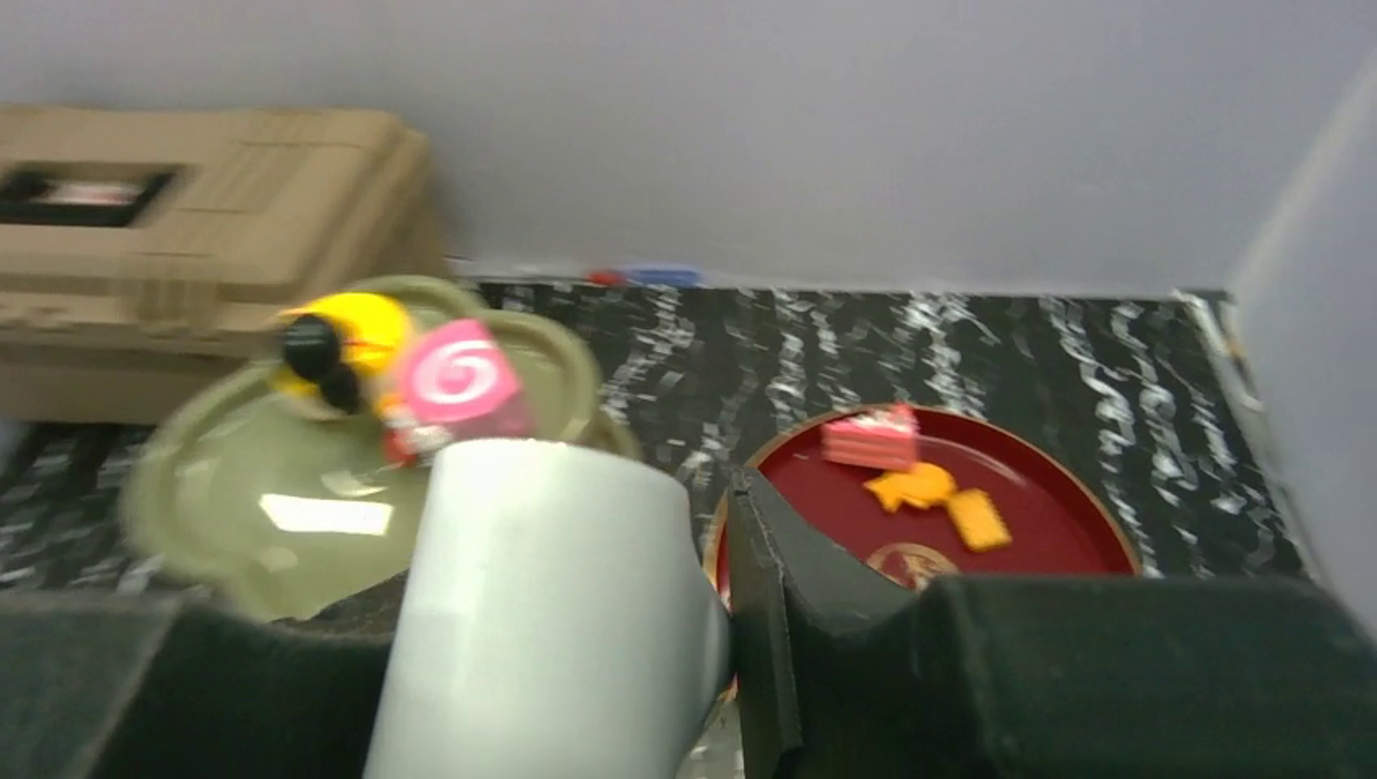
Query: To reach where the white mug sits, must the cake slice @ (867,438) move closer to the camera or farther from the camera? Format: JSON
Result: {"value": "closer"}
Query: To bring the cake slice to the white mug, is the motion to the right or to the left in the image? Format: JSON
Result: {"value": "left"}
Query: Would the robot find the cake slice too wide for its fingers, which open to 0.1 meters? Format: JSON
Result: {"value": false}
